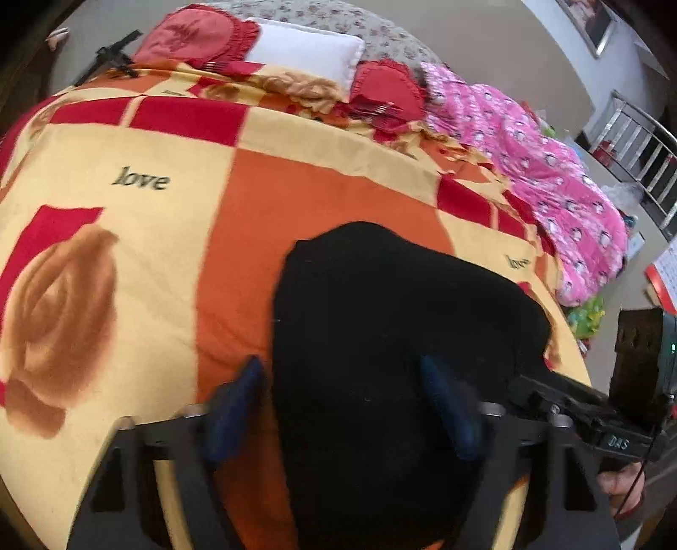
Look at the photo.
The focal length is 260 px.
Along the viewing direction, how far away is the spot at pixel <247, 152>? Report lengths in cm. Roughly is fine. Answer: 20
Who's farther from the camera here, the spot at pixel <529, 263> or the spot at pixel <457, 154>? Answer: spot at pixel <457, 154>
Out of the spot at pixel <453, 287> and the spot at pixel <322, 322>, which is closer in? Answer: spot at pixel <322, 322>
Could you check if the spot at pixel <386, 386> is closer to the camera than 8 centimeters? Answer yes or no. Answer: No
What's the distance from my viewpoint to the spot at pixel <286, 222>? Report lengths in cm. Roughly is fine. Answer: 19
